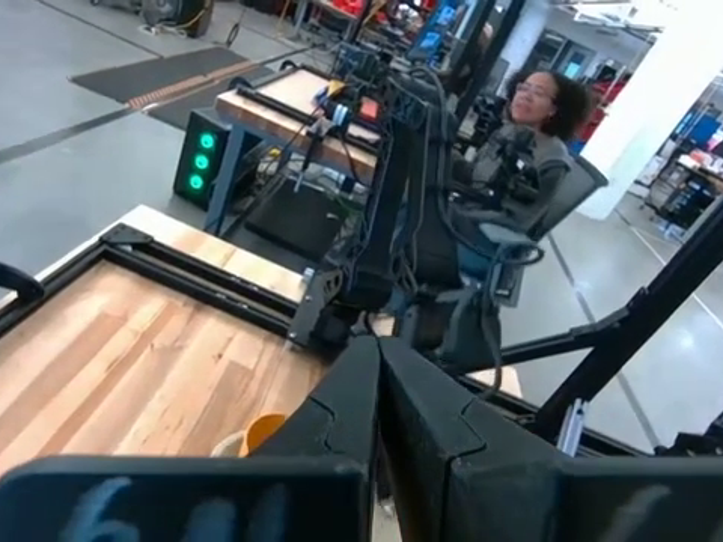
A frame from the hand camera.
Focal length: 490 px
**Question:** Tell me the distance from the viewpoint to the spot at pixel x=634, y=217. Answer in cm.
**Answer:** ~574.6 centimetres

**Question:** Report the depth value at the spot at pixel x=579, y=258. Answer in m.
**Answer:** ~4.230 metres

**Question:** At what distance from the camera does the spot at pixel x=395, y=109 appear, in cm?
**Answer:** ~63.7 centimetres

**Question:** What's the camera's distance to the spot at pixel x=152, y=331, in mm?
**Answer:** ~634 millimetres

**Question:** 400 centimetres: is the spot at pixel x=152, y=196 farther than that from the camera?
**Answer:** No

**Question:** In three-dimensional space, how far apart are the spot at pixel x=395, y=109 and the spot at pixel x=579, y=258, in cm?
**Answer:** ~401.9 centimetres

